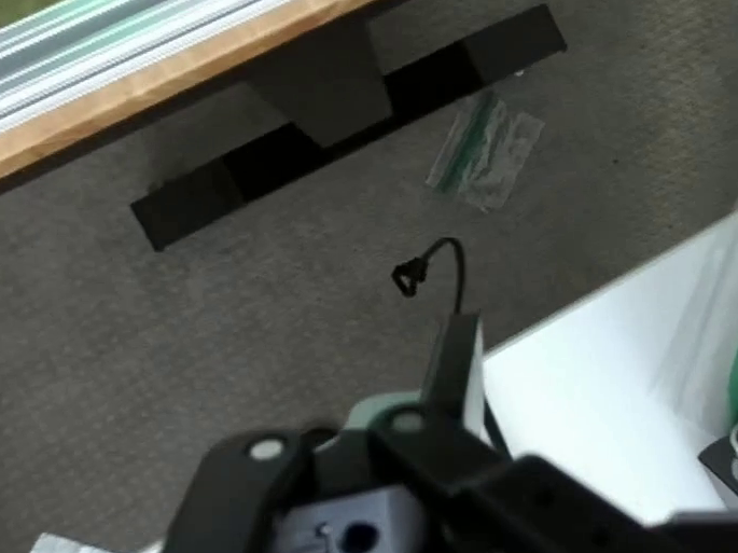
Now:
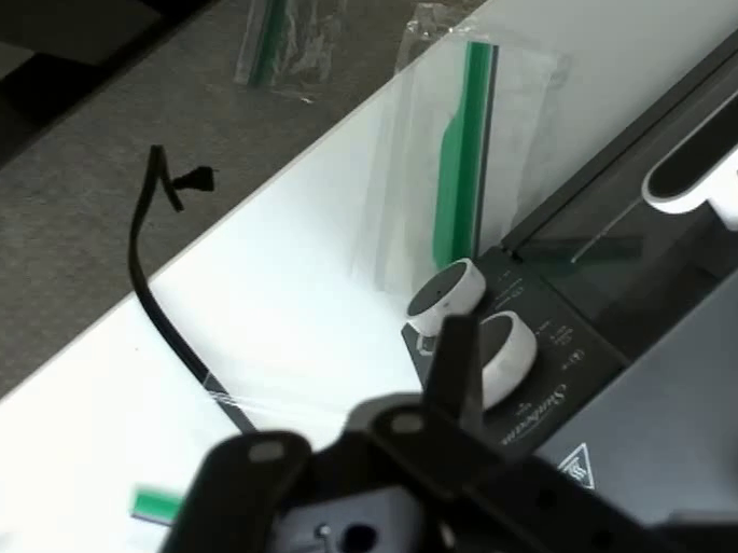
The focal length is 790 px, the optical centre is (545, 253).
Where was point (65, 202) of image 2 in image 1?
[248, 264]
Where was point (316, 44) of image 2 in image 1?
[505, 163]
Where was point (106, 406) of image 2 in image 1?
hidden
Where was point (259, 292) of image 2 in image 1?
[567, 395]
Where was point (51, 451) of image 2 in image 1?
hidden
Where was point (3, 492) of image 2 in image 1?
hidden
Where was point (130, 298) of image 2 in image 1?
hidden
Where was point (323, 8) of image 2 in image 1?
[518, 132]
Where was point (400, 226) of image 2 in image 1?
[703, 357]
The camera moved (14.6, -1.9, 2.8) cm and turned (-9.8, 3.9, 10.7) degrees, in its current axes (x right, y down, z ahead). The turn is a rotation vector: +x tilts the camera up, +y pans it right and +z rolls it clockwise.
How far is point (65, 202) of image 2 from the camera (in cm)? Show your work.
Match in image 1: (248, 264)
Lens distortion: small
Corrected for the turn = (248, 264) rotated by (9.8, -3.9, -10.7) degrees = (178, 189)
Shift in x = 178 − 65 = 113 px
Pixels from centre = 178 − 545 = -367 px
Depth = (focal length × move right − pixels from centre × move ahead) ÷ shift = (790 × 14.6 − (-367) × 2.8) ÷ 113 = (11534 − (-1027.6)) ÷ 113 = 12561.6 ÷ 113 = 111.2 cm
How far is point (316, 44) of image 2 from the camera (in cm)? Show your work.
Match in image 1: (505, 163)
Lens distortion: small
Corrected for the turn = (505, 163) rotated by (9.8, -3.9, -10.7) degrees = (419, 36)
Shift in x = 419 − 316 = 103 px
Pixels from centre = 419 − 545 = -126 px
Depth = (focal length × move right − pixels from centre × move ahead) ÷ shift = (790 × 14.6 − (-126) × 2.8) ÷ 103 = (11534 − (-352.8)) ÷ 103 = 11886.8 ÷ 103 = 115.4 cm
